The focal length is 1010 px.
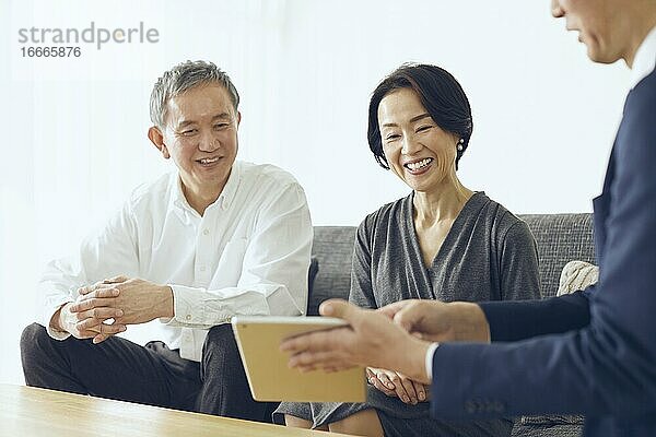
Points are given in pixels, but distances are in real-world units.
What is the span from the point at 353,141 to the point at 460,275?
2574mm

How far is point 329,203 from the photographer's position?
494 centimetres

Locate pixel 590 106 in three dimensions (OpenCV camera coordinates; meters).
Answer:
(1.05, -0.45, 4.00)

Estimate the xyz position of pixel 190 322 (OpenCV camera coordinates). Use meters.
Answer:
(-0.35, 0.27, 2.56)

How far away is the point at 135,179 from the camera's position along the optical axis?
4.11m

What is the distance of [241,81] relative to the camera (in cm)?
486

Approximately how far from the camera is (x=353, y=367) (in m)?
1.45

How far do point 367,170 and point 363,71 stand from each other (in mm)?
479

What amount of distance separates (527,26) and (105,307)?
239 centimetres

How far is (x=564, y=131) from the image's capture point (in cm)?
408

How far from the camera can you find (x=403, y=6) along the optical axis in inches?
183

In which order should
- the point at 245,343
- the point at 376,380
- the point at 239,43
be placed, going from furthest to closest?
the point at 239,43 > the point at 376,380 > the point at 245,343

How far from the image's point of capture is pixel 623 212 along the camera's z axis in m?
1.17

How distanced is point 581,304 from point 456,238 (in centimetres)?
79

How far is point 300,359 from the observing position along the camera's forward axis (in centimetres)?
136

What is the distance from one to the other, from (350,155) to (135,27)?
1250 millimetres

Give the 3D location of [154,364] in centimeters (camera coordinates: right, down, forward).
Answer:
(-49, 41, 282)

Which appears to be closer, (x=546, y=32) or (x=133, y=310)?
(x=133, y=310)

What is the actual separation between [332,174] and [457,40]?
3.06 ft

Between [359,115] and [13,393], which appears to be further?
[359,115]

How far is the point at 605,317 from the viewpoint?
1181mm

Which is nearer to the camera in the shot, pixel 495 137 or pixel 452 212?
pixel 452 212

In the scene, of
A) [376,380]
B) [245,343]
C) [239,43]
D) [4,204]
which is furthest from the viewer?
[239,43]
